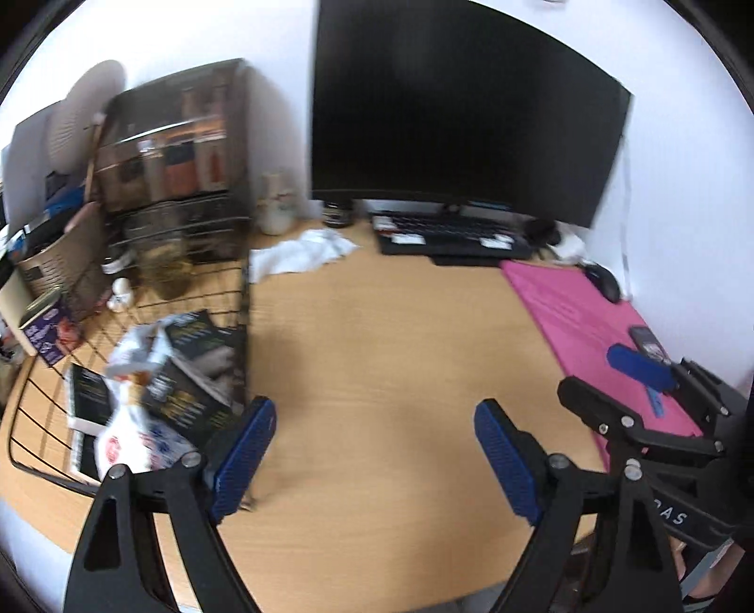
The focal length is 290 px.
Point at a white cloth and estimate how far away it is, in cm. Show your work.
Location: (315, 247)
Opposite edges: (295, 239), (307, 270)
Apparent span = √((307 − 295)² + (270 − 239)²) = 33 px
Physical span ≈ 4.8 cm
Distance from the camera = focal length × physical span / apparent span = 290 × 4.8 / 33 = 42.2 cm
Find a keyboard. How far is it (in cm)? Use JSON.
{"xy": [462, 237], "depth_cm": 47.1}
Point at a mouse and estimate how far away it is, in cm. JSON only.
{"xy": [601, 277], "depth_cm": 44.8}
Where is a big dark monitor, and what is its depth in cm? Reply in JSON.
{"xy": [441, 101], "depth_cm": 28.4}
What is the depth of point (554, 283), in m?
0.443
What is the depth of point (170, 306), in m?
0.324
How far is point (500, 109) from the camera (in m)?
0.292
